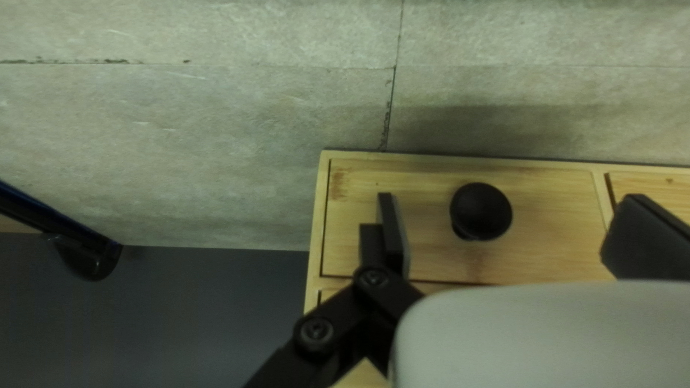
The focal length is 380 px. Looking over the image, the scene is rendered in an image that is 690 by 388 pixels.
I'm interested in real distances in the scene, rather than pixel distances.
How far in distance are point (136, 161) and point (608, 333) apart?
0.919ft

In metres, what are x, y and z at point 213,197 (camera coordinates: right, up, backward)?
(-0.109, -0.003, -0.318)

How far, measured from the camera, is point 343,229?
0.207 metres

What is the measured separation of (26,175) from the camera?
29.6cm

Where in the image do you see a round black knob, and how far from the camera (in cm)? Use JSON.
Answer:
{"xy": [480, 210], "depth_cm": 19.5}

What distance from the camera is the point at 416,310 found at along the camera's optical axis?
7.8 centimetres

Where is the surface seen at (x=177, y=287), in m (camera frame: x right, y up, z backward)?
(-0.208, -0.116, -0.478)

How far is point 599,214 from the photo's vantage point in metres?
0.214

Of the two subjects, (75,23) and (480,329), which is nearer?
(480,329)

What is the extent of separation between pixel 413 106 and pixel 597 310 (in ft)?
0.456

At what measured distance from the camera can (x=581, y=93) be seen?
0.180 meters

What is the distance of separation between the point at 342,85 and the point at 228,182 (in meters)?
0.145

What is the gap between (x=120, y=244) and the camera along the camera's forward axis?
461mm

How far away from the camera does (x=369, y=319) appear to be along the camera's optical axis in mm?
102

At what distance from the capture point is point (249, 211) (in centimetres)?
34.3

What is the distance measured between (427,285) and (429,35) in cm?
11.8

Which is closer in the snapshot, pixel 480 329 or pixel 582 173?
pixel 480 329

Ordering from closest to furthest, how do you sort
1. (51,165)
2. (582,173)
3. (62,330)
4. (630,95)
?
(630,95)
(582,173)
(51,165)
(62,330)
